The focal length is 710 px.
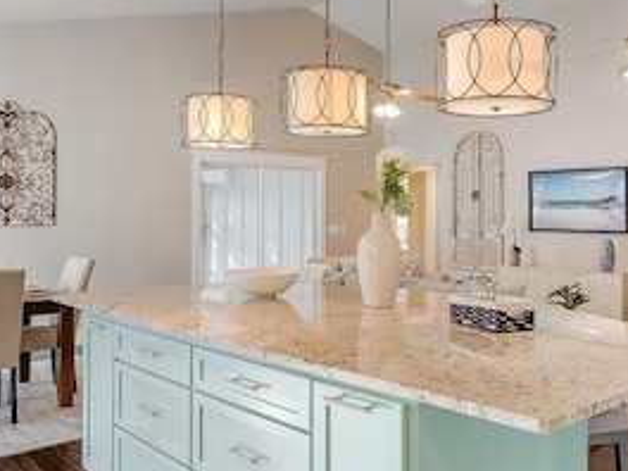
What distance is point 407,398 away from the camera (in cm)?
169

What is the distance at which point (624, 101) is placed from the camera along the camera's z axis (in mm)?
6852

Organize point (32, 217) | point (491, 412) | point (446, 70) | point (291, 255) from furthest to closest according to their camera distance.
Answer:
point (291, 255) → point (32, 217) → point (446, 70) → point (491, 412)

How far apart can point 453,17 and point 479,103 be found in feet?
19.6

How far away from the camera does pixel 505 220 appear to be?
796 cm

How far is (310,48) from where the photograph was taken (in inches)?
325

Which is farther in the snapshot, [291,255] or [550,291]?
[291,255]

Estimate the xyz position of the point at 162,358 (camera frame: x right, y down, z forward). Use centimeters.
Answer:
(-55, 45, 271)

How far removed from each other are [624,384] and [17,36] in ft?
19.9

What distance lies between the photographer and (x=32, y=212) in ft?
21.1

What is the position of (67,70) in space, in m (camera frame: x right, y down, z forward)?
(-2.20, -1.50, 6.54)

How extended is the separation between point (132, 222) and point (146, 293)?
3.59 m

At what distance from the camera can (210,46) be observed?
725 centimetres

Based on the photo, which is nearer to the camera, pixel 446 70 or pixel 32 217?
pixel 446 70

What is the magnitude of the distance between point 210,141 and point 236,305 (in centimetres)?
94

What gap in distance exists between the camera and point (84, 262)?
5803mm

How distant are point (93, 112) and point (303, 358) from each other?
17.5 ft

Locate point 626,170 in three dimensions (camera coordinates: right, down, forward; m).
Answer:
(3.11, -0.65, 6.83)

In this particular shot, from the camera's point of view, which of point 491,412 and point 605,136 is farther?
point 605,136

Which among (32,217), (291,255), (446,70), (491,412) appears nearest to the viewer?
(491,412)

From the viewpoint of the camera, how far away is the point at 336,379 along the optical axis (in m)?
1.89

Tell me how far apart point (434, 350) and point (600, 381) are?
20.0 inches

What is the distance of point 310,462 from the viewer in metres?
2.01
